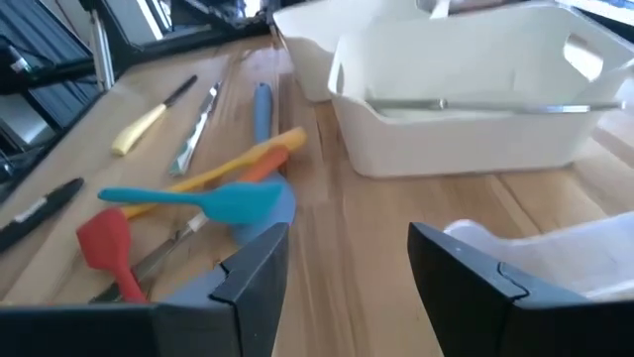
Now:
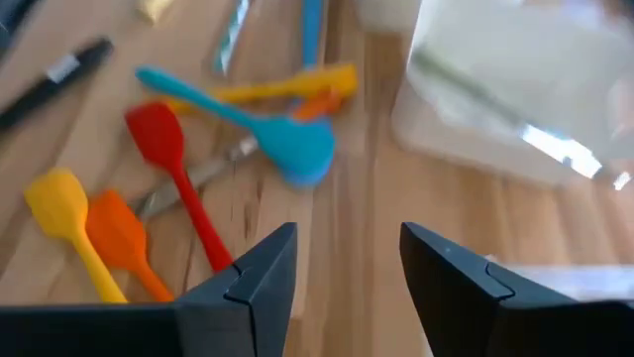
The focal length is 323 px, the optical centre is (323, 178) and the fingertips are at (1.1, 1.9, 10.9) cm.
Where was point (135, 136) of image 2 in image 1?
[83, 247]
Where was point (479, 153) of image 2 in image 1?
[454, 152]
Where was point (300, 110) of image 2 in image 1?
[250, 175]
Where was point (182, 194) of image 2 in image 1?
[122, 289]
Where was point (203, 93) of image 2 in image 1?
[157, 191]
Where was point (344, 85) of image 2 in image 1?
[292, 144]
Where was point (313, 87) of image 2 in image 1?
[260, 153]
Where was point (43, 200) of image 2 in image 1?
out of view
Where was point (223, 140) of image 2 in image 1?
[177, 228]
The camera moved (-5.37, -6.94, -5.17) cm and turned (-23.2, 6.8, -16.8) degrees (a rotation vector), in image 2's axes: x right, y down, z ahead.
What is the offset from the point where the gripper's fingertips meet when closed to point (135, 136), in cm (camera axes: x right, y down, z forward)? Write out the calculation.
Same point in image 1: (83, 247)
Lens distortion: small
Without the rotation = (83, 247) rotated by (23.2, -6.8, 16.8) degrees = (14, 26)
Shift in x = 14 - 135 = -121 px
Pixels from centre = 14 - 323 = -309 px
Depth = (focal length · move right - pixels from centre · move ahead) / shift = (323 · (-5.37) - (-309) · (-5.17)) / (-121) = (-1734.51 - 1597.53) / (-121) = -3332.04 / (-121) = 27.5 cm
Right of the camera ≈ -16.2 cm
Down from the camera ≈ -3.6 cm
Offset = (right, down, depth) - fingertips = (-16.2, -3.6, 27.5) - (1.1, 1.9, 10.9) = (-17.3, -5.5, 16.6) cm
Between the fingers? no
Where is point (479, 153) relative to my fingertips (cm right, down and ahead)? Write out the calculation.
Same point in image 1: (454, 152)
Lens distortion: small
Without the rotation = (454, 152) rotated by (23.2, -6.8, 16.8) degrees = (443, 52)
Shift in y = 52 - 153 = -101 px
Pixels from centre = 52 - 178 = -126 px
Depth = (focal length · move down - pixels from centre · move ahead) / shift = (323 · (-6.94) - (-126) · (-5.17)) / (-101) = (-2241.62 - 651.42) / (-101) = -2893.04 / (-101) = 28.6 cm
Right of the camera ≈ 14.0 cm
Down from the camera ≈ -2.2 cm
Offset = (right, down, depth) - fingertips = (14.0, -2.2, 28.6) - (1.1, 1.9, 10.9) = (12.9, -4.1, 17.7) cm
Between the fingers? no
